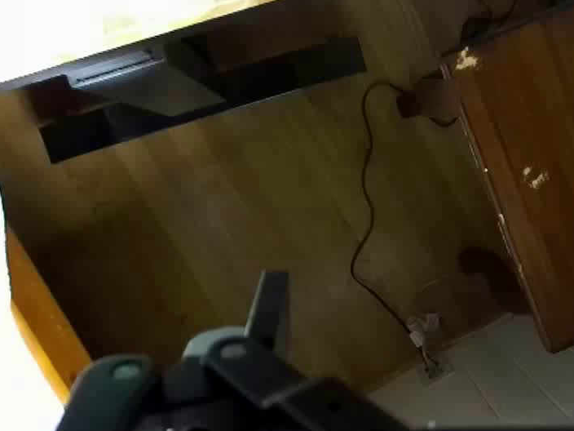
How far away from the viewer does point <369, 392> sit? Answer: Somewhere near 1.24 m.
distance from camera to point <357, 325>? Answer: Depth: 1.24 m.
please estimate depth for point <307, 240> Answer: Point <307, 240> sits about 1.23 m away.
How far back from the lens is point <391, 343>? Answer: Around 1.24 m.
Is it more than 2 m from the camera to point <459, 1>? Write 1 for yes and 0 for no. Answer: 0
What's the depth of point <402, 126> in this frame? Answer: The depth is 1.18 m.
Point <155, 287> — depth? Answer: Around 1.26 m.
